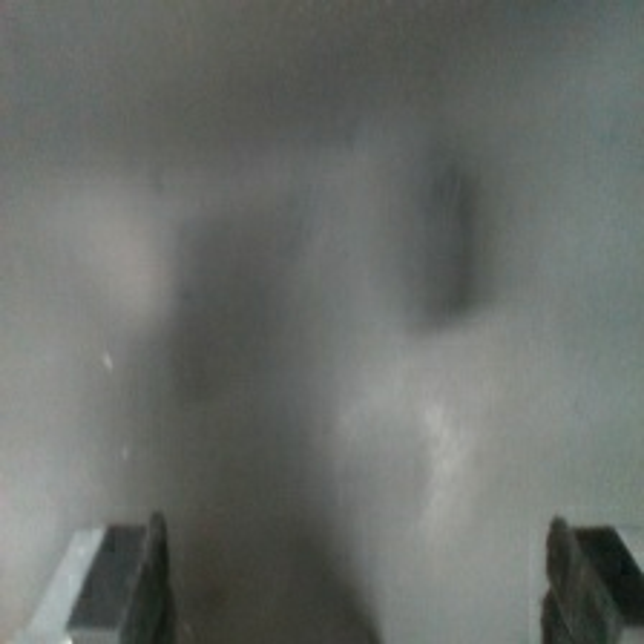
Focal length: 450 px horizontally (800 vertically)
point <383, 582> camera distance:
12 centimetres
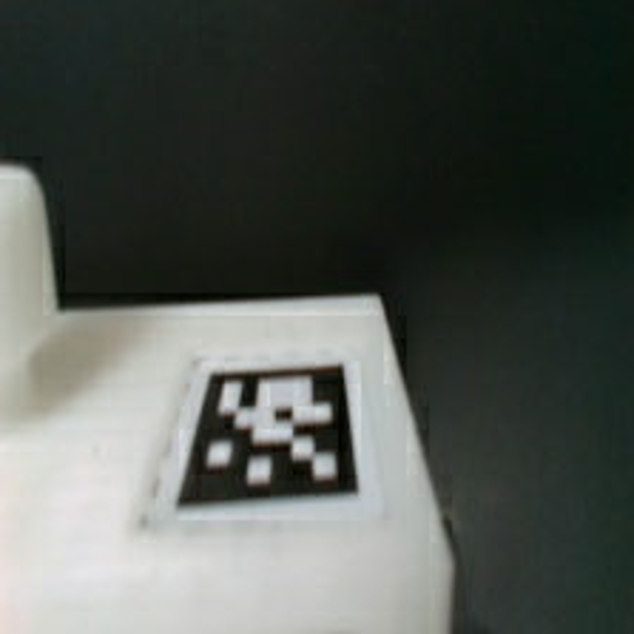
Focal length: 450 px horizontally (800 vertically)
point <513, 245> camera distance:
10 centimetres
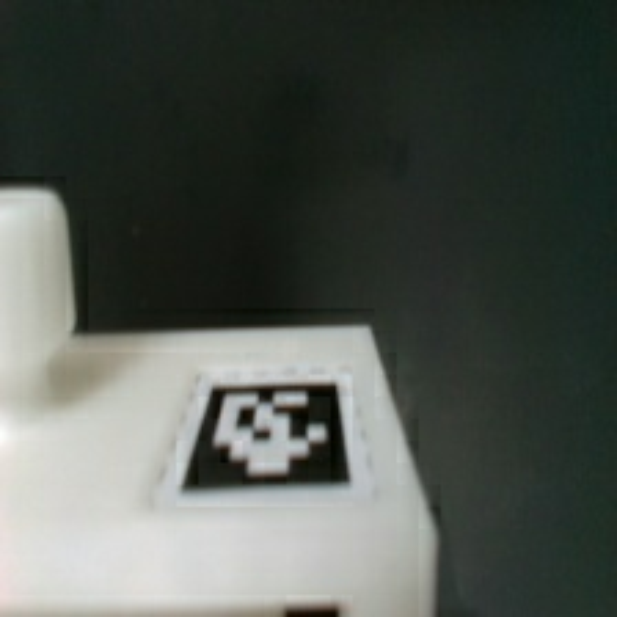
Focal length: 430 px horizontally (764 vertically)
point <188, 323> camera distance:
13 centimetres
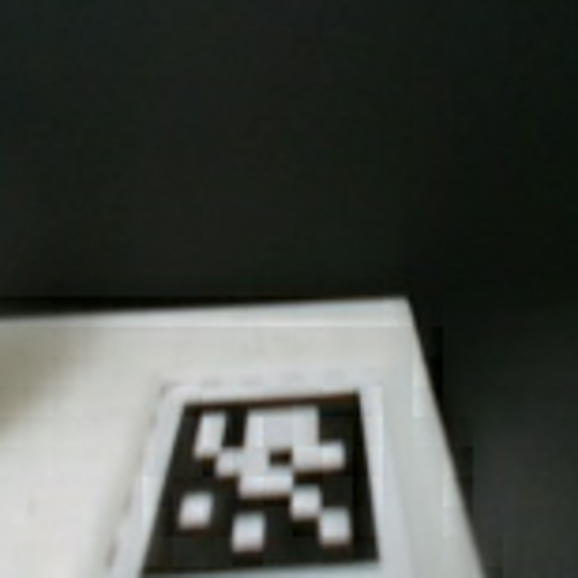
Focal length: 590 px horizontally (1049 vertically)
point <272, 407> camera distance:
7 centimetres
